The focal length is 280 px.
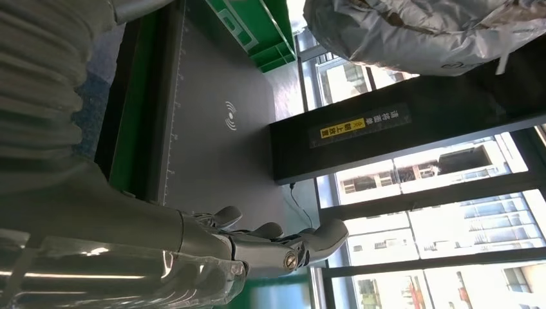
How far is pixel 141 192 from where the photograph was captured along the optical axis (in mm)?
296

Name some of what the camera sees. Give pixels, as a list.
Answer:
- package (418, 29)
